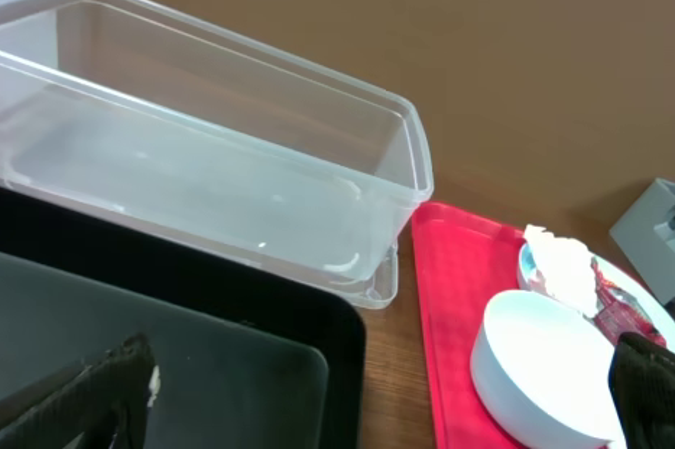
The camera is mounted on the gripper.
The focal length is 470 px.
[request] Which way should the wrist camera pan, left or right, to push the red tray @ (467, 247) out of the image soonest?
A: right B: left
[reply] B: left
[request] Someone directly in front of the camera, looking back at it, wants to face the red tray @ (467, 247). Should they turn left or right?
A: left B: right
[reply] A: left
